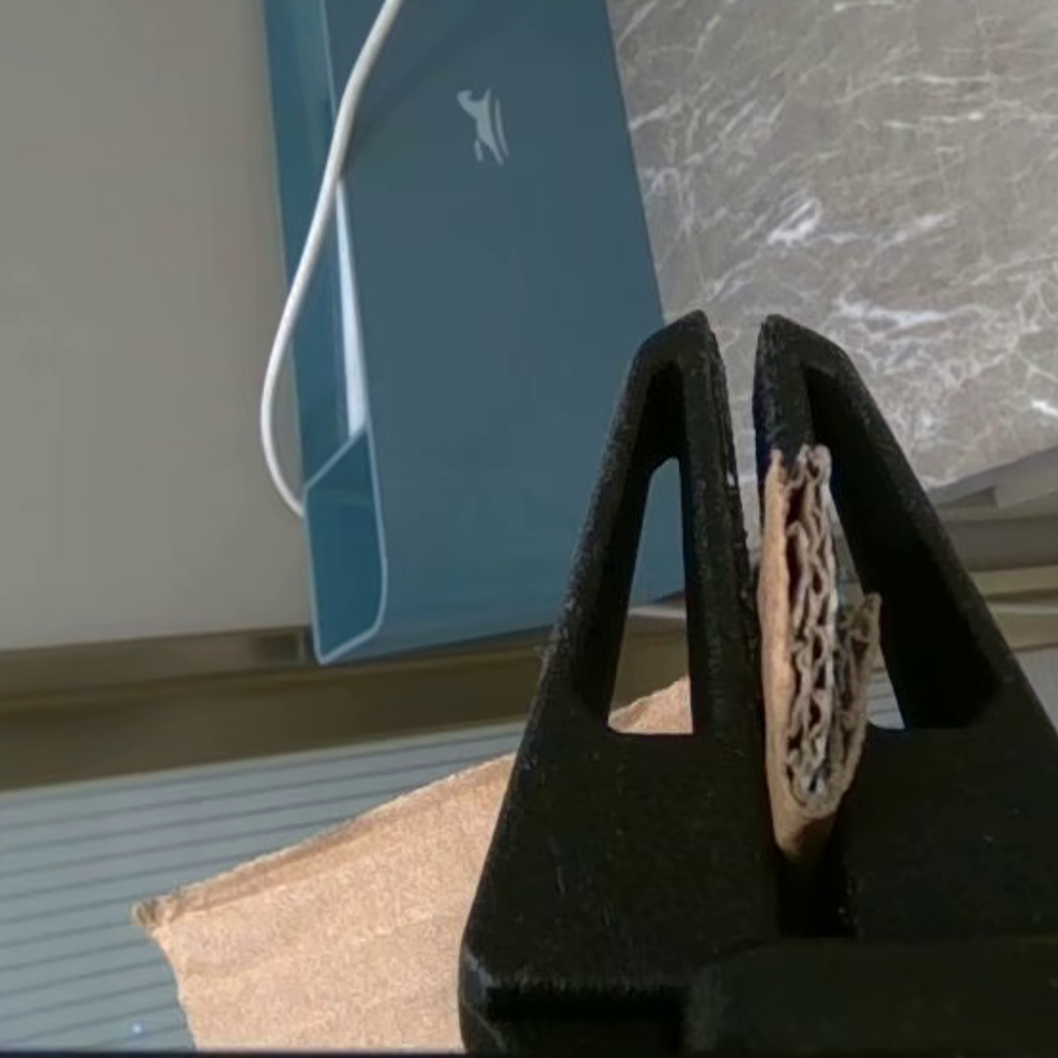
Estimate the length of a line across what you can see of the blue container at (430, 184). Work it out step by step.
Real size ≈ 22.4 cm
Edges: (278, 187), (638, 182)
Apparent size = sqrt((638 - 278)^2 + (187 - 182)^2) = 360 px
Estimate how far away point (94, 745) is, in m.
0.680
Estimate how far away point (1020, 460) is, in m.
0.505
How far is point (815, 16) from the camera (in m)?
0.617
